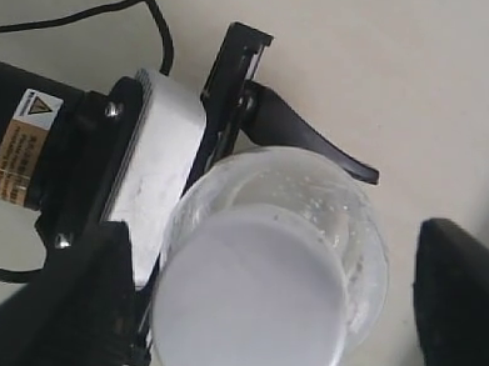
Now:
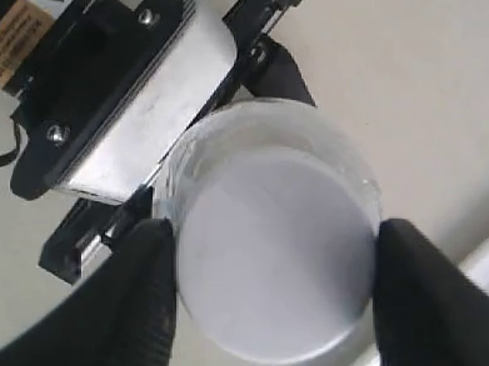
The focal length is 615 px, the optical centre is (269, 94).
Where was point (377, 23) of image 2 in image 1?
[358, 29]
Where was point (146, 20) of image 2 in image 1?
[112, 113]
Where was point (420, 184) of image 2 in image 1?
[449, 170]
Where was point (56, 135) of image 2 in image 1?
[63, 242]
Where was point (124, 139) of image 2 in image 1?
hidden
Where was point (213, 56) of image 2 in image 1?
[182, 126]
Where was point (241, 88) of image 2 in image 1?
[241, 134]
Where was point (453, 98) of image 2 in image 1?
[453, 77]
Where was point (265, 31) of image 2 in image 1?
[249, 77]
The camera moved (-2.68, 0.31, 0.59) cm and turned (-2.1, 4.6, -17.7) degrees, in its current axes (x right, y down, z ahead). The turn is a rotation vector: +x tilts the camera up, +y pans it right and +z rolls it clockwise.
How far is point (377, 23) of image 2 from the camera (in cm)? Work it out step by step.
Match in image 1: (358, 29)
Lens distortion: small
With the camera's turn undone = (358, 29) rotated by (2.1, -4.6, 17.7) degrees = (328, 30)
Shift in x = 328 - 377 = -49 px
Pixels from centre = 328 - 269 = 59 px
Depth = (focal length · move right - pixels from centre · move ahead) / shift = (615 · (-2.68) - 59 · 0.59) / (-49) = (-1648.2 - 34.81) / (-49) = -1683.01 / (-49) = 34.3 cm
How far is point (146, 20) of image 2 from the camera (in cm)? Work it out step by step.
Match in image 1: (112, 113)
Lens distortion: small
With the camera's turn undone = (112, 113) rotated by (2.1, -4.6, 17.7) degrees = (64, 33)
Shift in x = 64 - 146 = -82 px
Pixels from centre = 64 - 269 = -205 px
Depth = (focal length · move right - pixels from centre · move ahead) / shift = (615 · (-2.68) - (-205) · 0.59) / (-82) = (-1648.2 - (-120.95)) / (-82) = -1527.25 / (-82) = 18.6 cm
